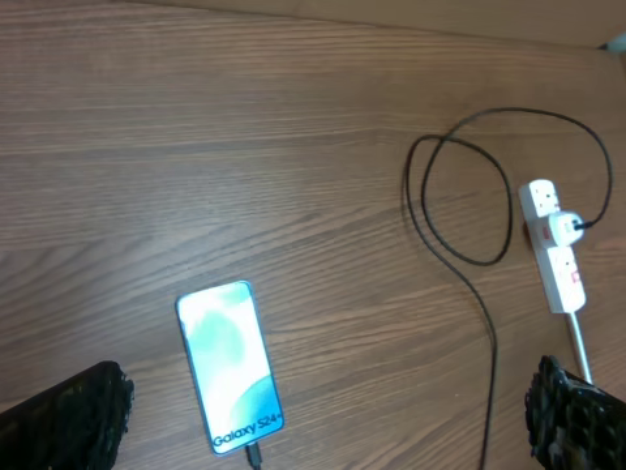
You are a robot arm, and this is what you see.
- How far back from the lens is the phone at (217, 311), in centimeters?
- Approximately 43.0 centimeters.
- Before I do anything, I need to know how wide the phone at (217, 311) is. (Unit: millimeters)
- About 73 millimeters across.
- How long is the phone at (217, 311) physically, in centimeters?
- 15.9 centimeters end to end.
